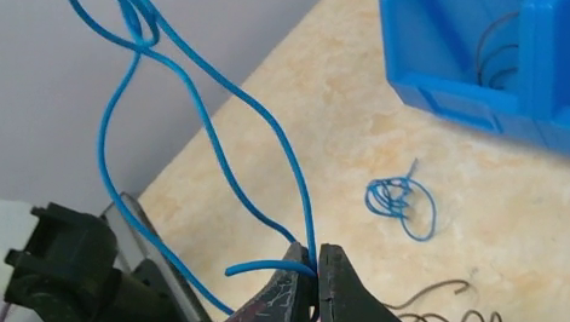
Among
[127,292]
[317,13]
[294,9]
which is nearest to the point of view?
[127,292]

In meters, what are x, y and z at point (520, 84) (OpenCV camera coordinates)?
(0.145, -0.047, 0.310)

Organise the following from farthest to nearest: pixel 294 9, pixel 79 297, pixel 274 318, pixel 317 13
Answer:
pixel 294 9 → pixel 317 13 → pixel 79 297 → pixel 274 318

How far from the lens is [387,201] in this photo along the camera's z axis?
16.83 inches

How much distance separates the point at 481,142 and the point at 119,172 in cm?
55.2

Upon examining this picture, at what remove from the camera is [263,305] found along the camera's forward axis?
3.78 inches

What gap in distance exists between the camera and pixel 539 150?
14.18 inches

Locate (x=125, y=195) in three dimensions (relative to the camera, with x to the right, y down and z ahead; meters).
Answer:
(-0.231, 0.051, 0.788)

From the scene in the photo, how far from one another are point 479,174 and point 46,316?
0.36 meters

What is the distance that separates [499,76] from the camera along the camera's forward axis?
0.43 m

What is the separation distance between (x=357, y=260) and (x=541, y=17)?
220mm

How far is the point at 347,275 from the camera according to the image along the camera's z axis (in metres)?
0.11

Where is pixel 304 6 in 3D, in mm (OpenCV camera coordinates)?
(33, -243, 835)

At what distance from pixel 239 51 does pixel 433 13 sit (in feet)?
1.41

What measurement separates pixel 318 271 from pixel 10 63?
2.252 feet

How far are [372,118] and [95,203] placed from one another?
0.46 m

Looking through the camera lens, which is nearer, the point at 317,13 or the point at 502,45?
the point at 502,45

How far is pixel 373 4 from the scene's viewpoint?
0.67 metres

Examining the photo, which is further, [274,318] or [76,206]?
[76,206]

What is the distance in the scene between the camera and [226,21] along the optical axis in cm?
78.8

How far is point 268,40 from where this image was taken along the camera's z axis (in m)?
0.82

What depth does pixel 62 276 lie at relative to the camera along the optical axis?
1.389ft

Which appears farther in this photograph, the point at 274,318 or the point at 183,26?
the point at 183,26
